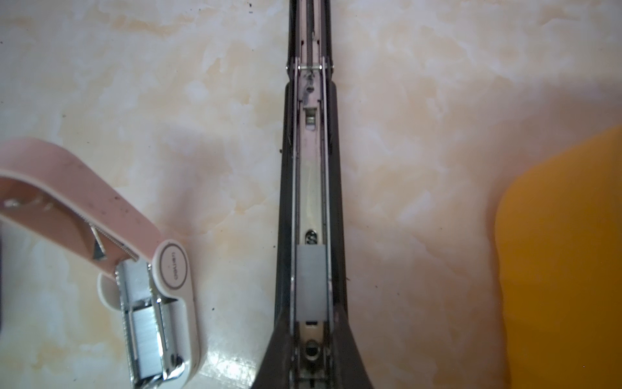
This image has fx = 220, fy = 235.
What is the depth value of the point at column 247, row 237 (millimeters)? Depth: 123 millimeters.
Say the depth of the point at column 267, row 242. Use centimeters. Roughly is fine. Somewhere near 12 centimeters.
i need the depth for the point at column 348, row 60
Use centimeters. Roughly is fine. Somewhere near 15 centimeters.
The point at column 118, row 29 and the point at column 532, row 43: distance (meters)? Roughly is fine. Best guess: 0.29 meters.
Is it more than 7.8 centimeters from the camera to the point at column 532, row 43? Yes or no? Yes.
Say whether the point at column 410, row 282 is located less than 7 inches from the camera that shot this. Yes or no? Yes.
